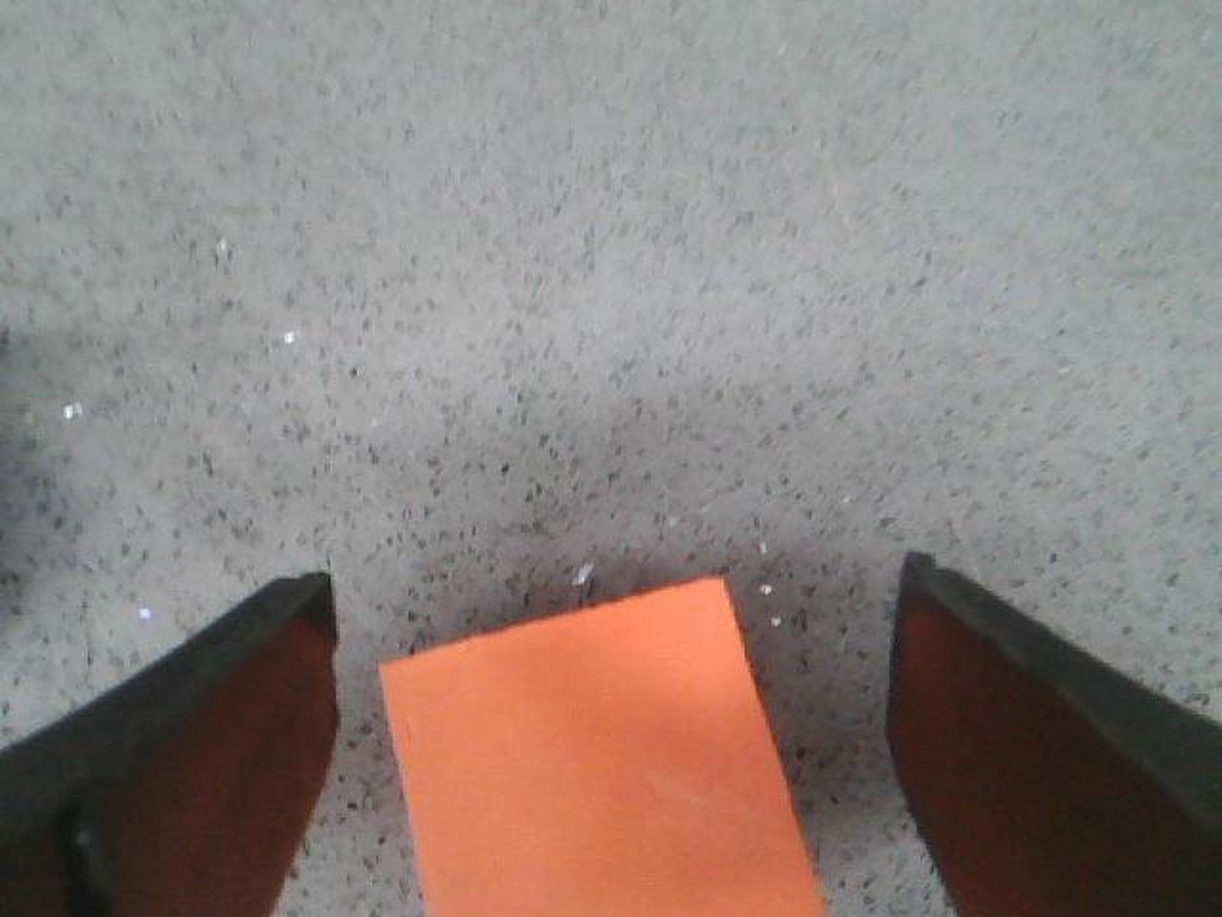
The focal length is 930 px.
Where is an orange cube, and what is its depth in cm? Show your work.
Pixel: (592, 767)
Edge pixels: (413, 835), (774, 743)
Span in pixels = √((774 - 413)² + (835 - 743)²) = 373 px
True span ≈ 5.8 cm
Distance = focal length · true span / span in pixels = 930 · 5.8 / 373 = 14.5 cm
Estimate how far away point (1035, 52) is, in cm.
30.4
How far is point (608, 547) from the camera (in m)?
0.225
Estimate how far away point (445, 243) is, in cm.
25.4
